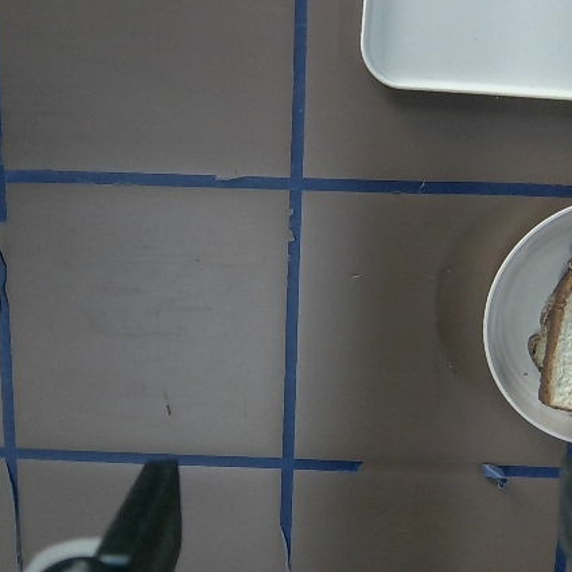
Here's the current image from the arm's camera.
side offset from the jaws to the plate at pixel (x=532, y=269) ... Right: 6.2 in
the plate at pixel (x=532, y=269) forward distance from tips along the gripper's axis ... 13.5 in
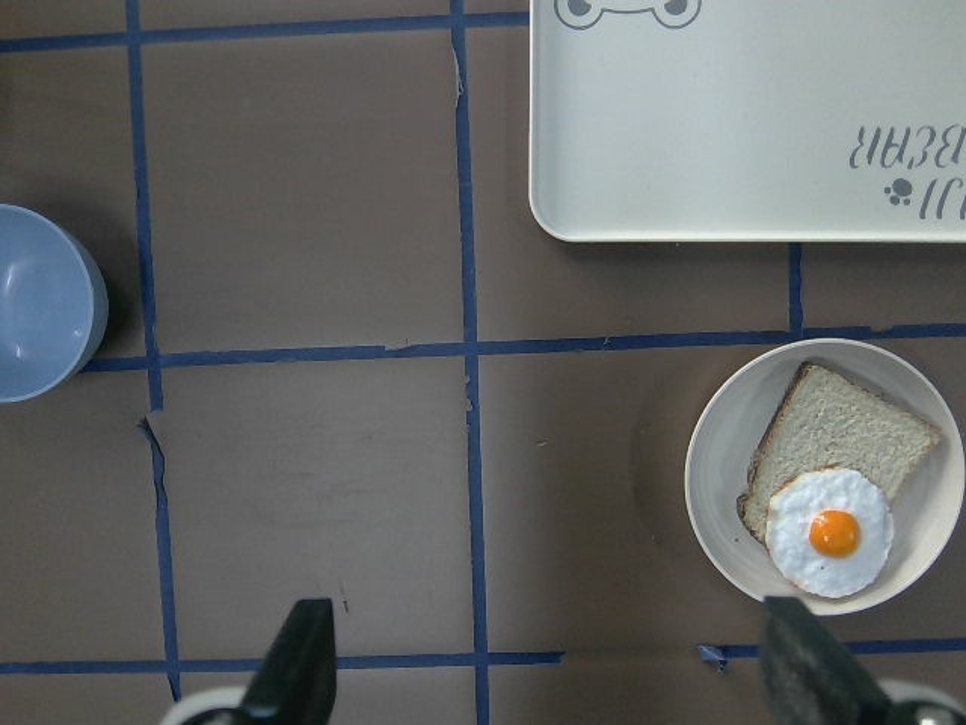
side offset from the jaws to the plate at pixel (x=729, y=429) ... Right: 6.4 in
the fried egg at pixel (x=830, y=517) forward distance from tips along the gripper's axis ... 12.6 in
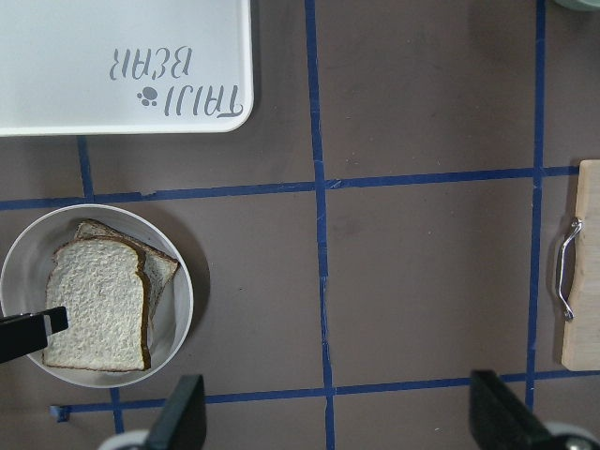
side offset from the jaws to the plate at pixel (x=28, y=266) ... Left: 11.9 in
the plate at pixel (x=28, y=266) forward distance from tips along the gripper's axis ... 11.7 in
